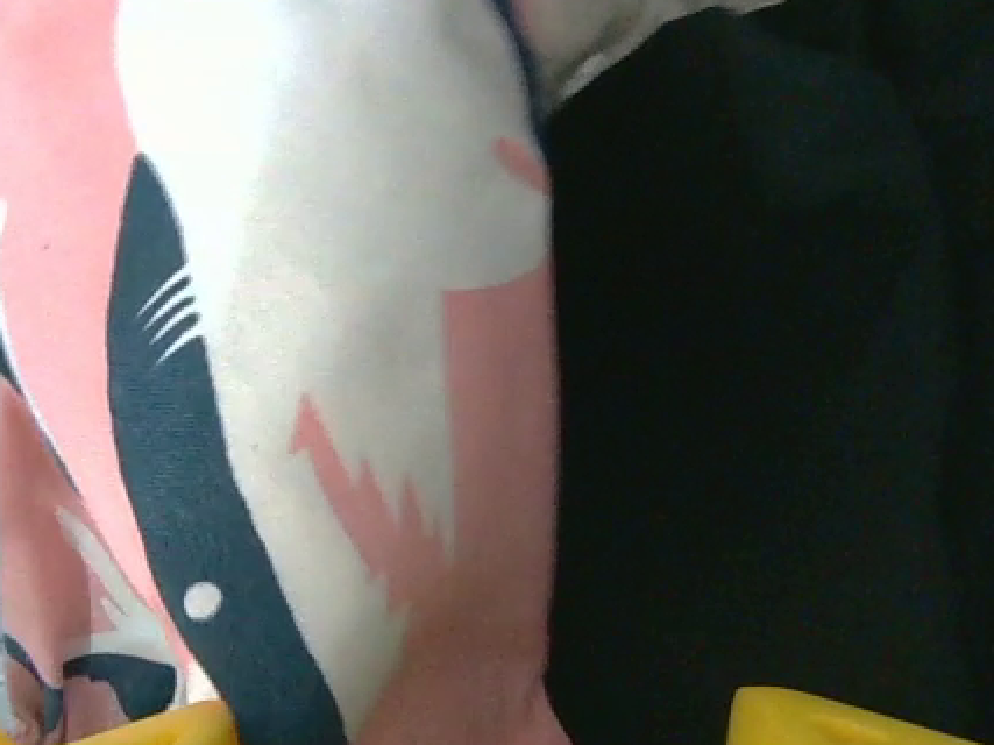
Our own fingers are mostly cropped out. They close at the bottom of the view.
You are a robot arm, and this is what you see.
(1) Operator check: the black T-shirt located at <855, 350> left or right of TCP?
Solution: right
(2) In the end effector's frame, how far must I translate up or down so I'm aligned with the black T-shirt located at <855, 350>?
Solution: 2.6 centimeters up
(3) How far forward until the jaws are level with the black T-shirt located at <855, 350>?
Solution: ~4.0 centimeters
